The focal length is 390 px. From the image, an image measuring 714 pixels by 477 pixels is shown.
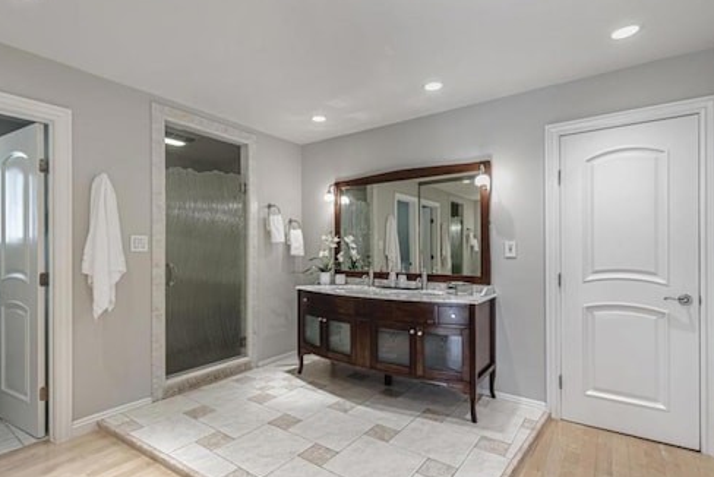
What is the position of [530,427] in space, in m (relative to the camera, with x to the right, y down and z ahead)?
(1.14, 1.26, 2.62)

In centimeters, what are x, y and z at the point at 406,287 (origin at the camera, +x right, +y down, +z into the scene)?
(44, 45, 357)

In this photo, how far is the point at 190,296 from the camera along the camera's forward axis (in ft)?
11.2

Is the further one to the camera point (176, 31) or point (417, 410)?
point (417, 410)

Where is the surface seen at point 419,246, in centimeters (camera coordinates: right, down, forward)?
(56, 8, 356)

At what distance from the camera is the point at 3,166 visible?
2.76 m

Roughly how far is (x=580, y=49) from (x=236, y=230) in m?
3.05

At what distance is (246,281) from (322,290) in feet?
2.82

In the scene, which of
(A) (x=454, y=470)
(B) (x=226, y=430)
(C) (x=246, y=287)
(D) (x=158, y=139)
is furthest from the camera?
(C) (x=246, y=287)

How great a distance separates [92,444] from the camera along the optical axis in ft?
7.85

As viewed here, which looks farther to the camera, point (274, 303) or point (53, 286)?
point (274, 303)

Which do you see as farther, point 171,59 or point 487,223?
point 487,223

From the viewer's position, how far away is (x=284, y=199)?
4219 millimetres

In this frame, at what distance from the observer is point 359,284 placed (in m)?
3.92

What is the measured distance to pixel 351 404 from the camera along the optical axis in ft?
9.71

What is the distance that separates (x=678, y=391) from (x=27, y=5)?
13.9 feet

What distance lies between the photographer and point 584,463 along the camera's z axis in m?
2.30

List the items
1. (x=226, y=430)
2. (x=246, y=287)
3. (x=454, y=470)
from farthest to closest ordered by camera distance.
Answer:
(x=246, y=287) > (x=226, y=430) > (x=454, y=470)

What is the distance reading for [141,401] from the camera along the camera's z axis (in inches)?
113

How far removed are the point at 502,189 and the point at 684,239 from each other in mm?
1145

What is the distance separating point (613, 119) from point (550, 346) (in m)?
1.62

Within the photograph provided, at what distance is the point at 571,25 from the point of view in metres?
2.18

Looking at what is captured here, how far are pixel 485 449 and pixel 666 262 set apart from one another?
5.35ft
